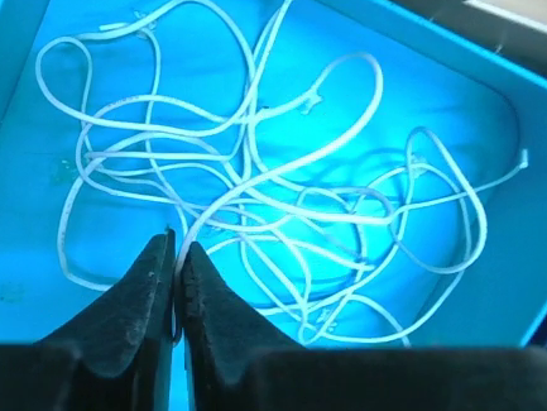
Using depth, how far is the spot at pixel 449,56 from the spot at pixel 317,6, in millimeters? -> 48
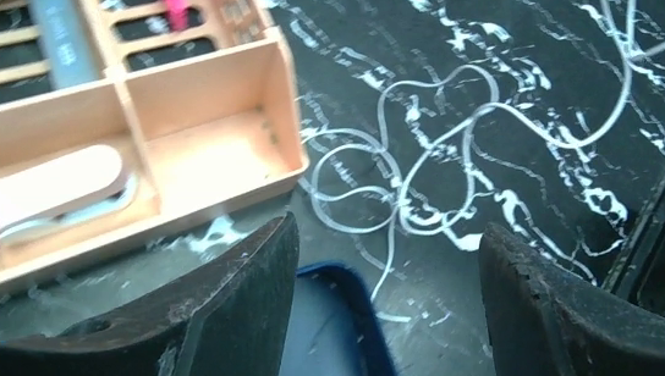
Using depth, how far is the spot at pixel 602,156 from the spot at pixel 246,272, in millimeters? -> 402
